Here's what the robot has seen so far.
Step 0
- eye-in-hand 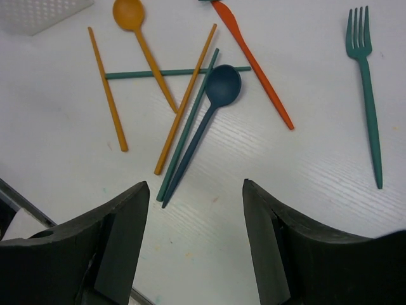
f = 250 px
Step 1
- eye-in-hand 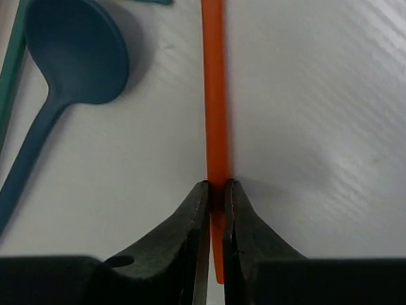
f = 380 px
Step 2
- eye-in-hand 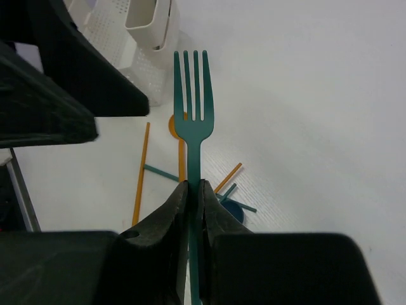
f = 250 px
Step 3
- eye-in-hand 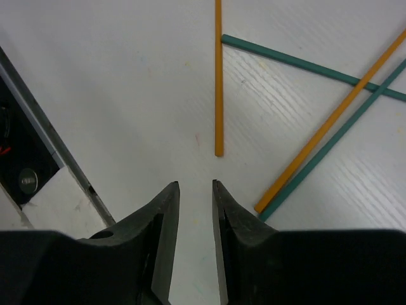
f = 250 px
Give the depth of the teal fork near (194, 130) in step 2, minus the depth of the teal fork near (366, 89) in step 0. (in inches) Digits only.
-4.0
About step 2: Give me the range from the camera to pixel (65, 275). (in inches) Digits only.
1.2
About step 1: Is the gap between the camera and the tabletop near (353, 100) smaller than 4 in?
no
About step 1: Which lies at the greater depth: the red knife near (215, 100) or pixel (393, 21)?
red knife near (215, 100)
